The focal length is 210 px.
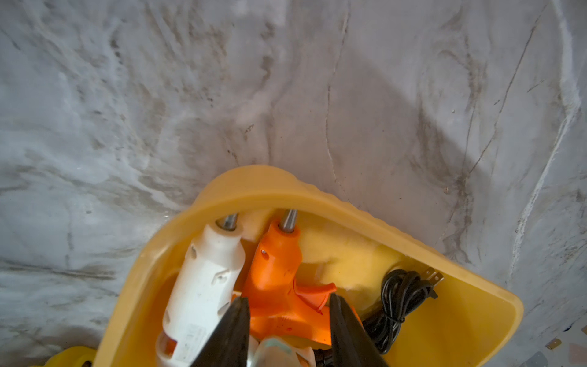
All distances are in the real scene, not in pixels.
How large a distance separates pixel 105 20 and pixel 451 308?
0.921ft

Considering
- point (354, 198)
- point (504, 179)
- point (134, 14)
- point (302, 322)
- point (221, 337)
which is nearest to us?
point (221, 337)

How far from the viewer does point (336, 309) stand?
0.251 ft

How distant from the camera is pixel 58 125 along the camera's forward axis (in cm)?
9.7

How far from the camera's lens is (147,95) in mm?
99

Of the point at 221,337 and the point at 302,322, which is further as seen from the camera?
the point at 302,322

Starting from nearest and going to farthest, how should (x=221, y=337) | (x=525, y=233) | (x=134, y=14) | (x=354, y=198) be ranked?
(x=221, y=337), (x=134, y=14), (x=354, y=198), (x=525, y=233)

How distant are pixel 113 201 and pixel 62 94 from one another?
0.05m

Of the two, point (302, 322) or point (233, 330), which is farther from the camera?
point (302, 322)

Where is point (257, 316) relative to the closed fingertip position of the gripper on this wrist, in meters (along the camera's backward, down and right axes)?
(-0.018, 0.014, -0.018)

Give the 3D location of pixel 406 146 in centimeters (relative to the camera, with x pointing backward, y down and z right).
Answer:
(-14.0, -2.8, 8.0)

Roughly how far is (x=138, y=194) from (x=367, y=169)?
142 millimetres

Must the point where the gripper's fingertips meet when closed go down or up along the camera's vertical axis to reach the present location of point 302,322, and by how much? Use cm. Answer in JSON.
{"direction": "down", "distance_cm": 2.4}

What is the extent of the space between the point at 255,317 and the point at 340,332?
2.35 inches

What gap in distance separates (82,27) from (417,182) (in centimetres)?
20.3

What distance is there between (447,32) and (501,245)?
206 millimetres

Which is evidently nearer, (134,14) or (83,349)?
(134,14)

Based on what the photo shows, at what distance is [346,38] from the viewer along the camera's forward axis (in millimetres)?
108

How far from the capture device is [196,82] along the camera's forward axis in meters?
0.10

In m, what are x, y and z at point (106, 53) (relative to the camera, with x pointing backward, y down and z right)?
(-0.090, -0.057, -0.081)

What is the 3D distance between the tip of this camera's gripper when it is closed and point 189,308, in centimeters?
5.1

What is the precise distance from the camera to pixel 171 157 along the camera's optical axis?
0.11 metres

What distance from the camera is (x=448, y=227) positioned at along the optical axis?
7.14 inches

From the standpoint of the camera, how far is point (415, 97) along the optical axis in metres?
0.13

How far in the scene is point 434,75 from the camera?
4.93 inches

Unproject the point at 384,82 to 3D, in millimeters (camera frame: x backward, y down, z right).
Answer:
(-120, -60, 55)

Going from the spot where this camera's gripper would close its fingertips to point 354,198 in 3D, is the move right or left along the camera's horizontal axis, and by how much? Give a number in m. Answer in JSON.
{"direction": "right", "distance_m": 0.046}
